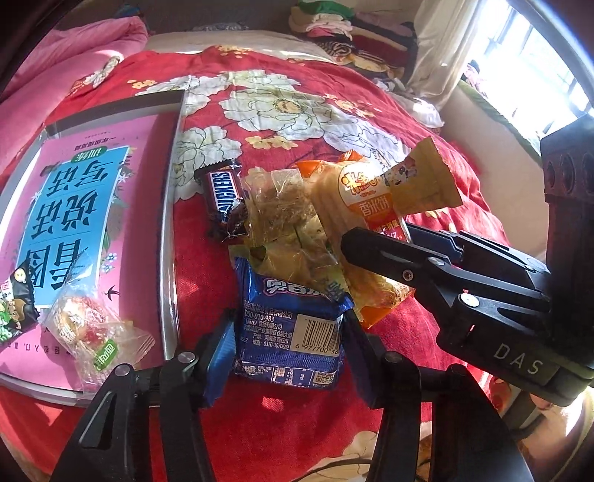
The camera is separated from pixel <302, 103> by 27 cm.
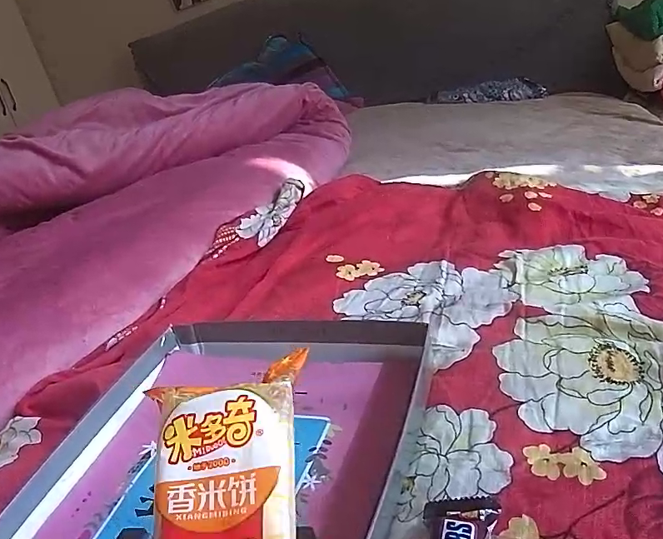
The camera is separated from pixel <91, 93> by 262 cm.
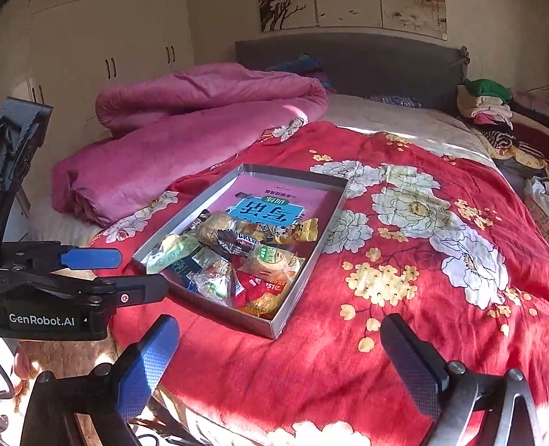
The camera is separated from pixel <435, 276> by 25 cm.
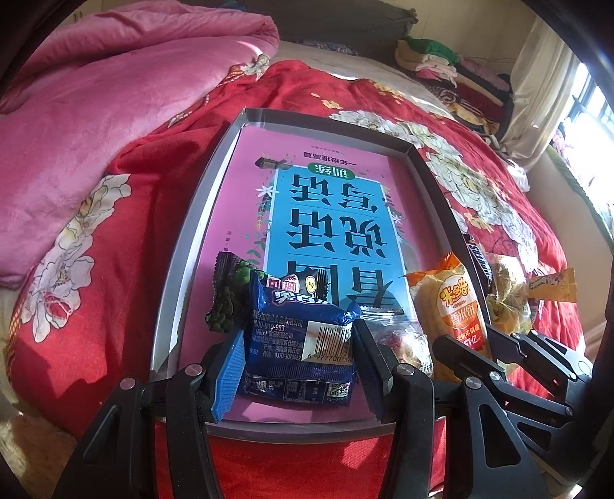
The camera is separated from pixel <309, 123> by 25 cm.
